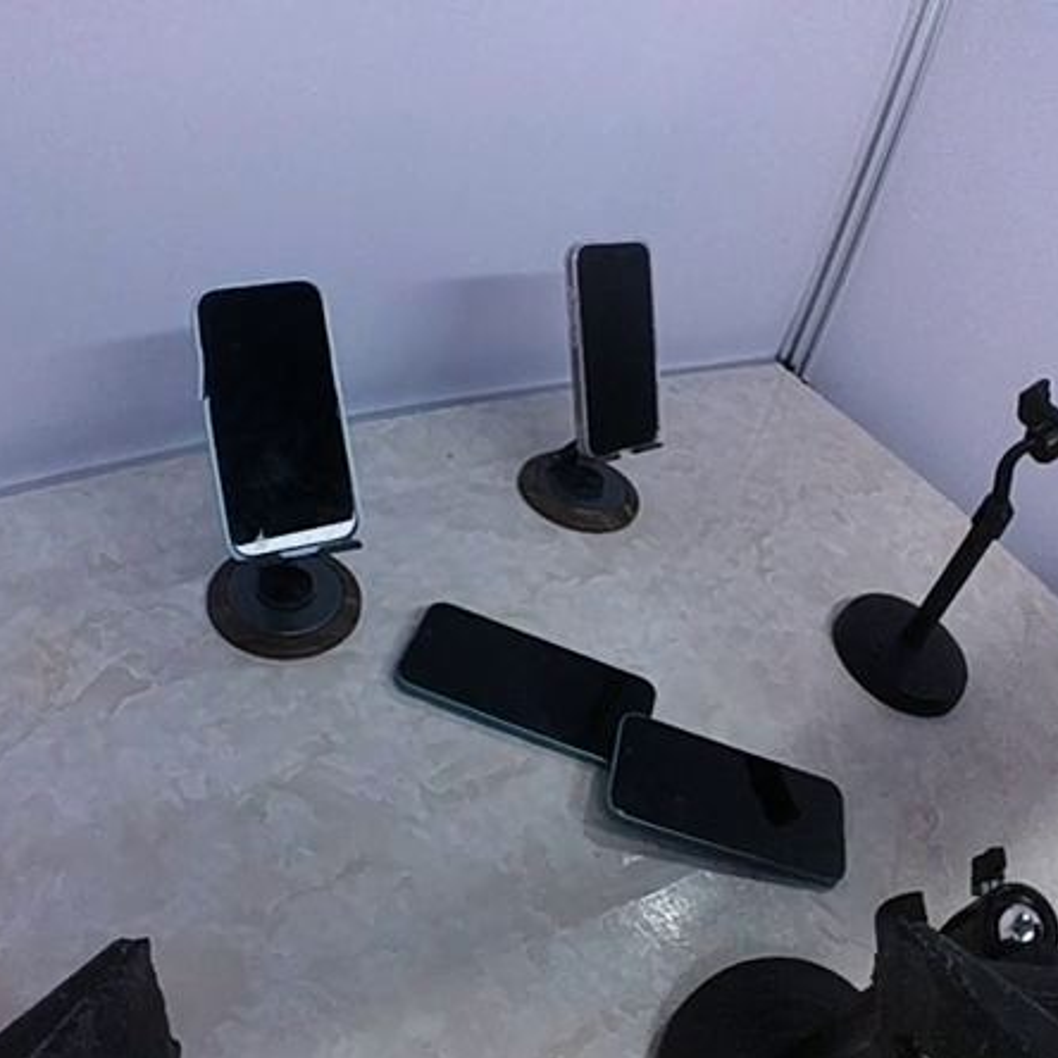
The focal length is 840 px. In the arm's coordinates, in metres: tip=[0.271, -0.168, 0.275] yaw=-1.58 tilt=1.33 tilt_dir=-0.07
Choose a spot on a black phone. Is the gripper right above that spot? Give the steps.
Black phone: pixel (503, 677)
Going straight down, the gripper lands: below the image
Gap right in the image ≈ 0.050 m
Gap up in the image ≈ 0.286 m
Image right, in the arm's axes = (cos(yaw), sin(yaw)) = (cos(-1.58), sin(-1.58)) = (-0.009, -1.000)
Image up, in the arm's axes = (-sin(yaw), cos(yaw)) = (1.000, -0.009)
Move = gap right × image right + gap up × image up = 0.050 × (-0.009, -1.000) + 0.286 × (1.000, -0.009) = (0.286, -0.053) m
Goal = tip + move = (0.271, -0.168) + (0.286, -0.053) = (0.557, -0.221) m
Distance to move = √(0.286² + (-0.053)²) = 0.291 m
Lined up (within 0.02 m)? 0.291 ≥ 0.02, so no
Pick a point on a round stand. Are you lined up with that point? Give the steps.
Round stand: pixel (282, 608)
Going straight down, the gripper lands: below the image
Gap right in the image ≈ -0.082 m
Gap up in the image ≈ 0.312 m
Image right, in the arm's axes = (cos(yaw), sin(yaw)) = (cos(-1.58), sin(-1.58)) = (-0.009, -1.000)
Image up, in the arm's axes = (-sin(yaw), cos(yaw)) = (1.000, -0.009)
Move = gap right × image right + gap up × image up = -0.082 × (-0.009, -1.000) + 0.312 × (1.000, -0.009) = (0.313, 0.079) m
Goal = tip + move = (0.271, -0.168) + (0.313, 0.079) = (0.584, -0.089) m
Distance to move = √(0.313² + 0.079²) = 0.323 m
Lined up (within 0.02 m)? 0.323 ≥ 0.02, so no
